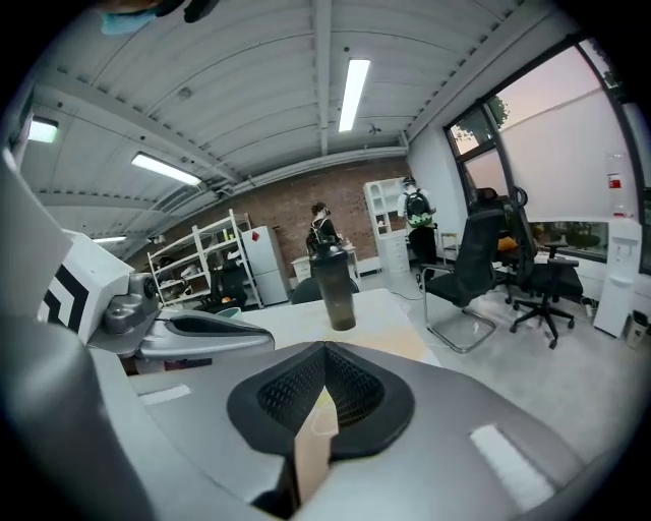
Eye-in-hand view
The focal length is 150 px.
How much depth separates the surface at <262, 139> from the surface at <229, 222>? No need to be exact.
About 73 centimeters.
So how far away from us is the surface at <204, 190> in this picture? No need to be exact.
The camera is 255 centimeters from the surface at <204, 190>.
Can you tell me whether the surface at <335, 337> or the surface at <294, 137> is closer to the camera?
The surface at <335, 337> is closest.
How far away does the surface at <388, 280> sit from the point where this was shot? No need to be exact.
278 centimeters, roughly.
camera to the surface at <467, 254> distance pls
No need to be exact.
I'd say 75 centimeters.
